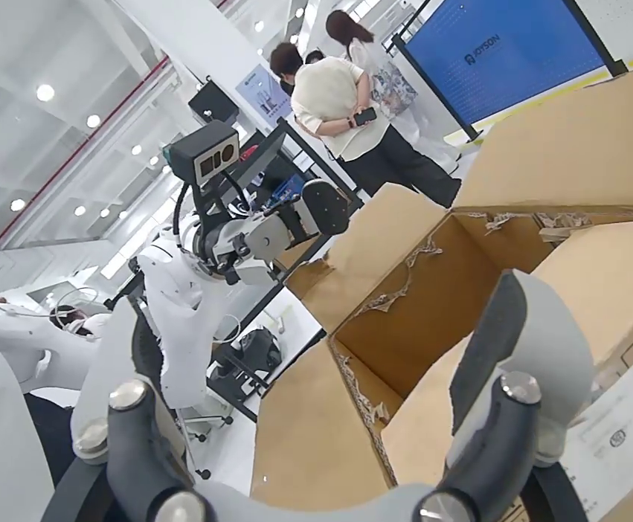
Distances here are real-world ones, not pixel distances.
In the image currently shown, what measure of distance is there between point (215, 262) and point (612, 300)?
13.36 inches

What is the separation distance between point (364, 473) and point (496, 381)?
19.7cm

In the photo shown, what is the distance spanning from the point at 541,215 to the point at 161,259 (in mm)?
406

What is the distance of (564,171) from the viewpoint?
0.949 ft

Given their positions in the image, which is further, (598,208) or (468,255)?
(468,255)

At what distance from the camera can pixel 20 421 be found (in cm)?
40.4

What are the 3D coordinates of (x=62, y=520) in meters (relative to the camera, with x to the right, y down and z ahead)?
(-0.048, 0.049, 0.068)

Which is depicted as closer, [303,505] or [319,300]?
[303,505]

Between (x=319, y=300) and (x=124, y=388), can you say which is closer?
(x=124, y=388)

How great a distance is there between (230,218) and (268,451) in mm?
232

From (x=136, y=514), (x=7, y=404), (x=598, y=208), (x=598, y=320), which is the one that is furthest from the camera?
(x=7, y=404)

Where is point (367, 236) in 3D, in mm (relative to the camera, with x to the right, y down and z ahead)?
(74, -30, 515)

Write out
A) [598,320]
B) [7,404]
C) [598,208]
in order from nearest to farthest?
[598,320]
[598,208]
[7,404]

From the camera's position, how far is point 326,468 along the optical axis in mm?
265

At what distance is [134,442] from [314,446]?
0.260 meters

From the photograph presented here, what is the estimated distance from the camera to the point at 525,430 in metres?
0.064

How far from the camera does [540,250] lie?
0.380 m

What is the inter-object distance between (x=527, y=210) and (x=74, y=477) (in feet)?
1.189

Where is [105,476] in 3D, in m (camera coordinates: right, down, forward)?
(-0.043, 0.044, 0.075)

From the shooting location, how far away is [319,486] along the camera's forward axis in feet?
0.837

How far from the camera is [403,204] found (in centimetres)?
50.6

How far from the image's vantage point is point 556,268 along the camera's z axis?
0.798ft

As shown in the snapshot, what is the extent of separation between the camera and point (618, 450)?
0.179 m
